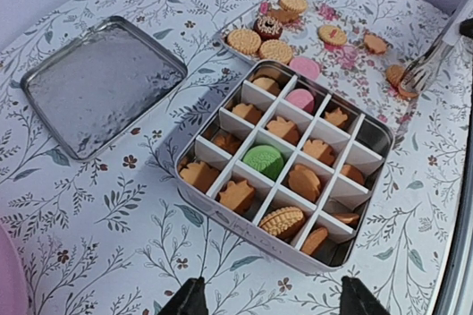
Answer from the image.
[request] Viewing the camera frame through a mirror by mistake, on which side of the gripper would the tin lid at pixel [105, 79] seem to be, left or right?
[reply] right
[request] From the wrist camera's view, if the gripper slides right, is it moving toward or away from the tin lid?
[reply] away from
